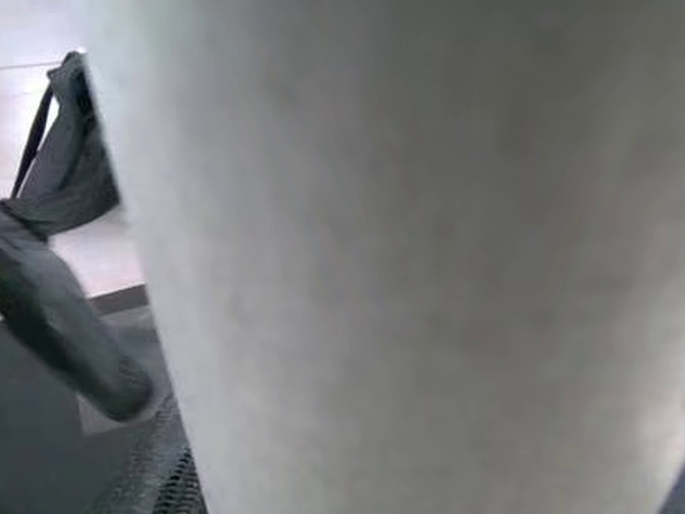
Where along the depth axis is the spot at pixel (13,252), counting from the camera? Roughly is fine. Roughly 16 cm.
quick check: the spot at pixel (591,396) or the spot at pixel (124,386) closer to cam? The spot at pixel (591,396).
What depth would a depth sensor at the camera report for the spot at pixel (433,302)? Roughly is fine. Roughly 4 cm.
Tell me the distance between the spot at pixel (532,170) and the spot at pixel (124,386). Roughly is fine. Roughly 14 cm.
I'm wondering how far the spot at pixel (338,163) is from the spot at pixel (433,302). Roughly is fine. Roughly 1 cm.
